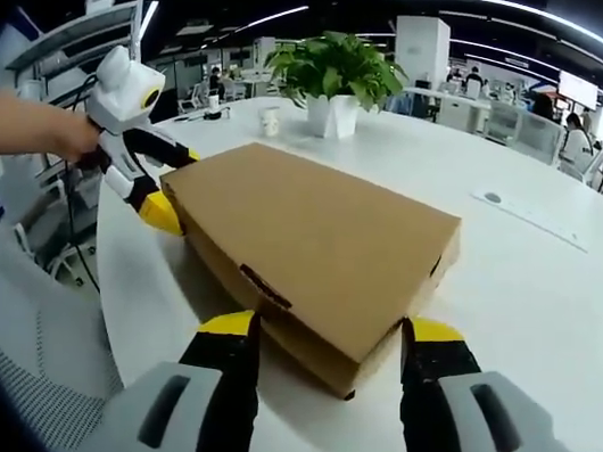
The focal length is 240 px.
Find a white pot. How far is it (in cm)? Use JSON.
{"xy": [332, 116], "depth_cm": 62.1}
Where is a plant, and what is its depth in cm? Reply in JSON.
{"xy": [330, 65], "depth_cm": 52.4}
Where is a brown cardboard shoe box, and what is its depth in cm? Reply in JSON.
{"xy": [320, 249], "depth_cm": 13.2}
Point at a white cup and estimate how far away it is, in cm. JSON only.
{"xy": [269, 115], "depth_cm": 65.9}
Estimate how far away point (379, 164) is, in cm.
51.1
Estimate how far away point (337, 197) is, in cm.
18.0
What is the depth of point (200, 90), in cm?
428.5
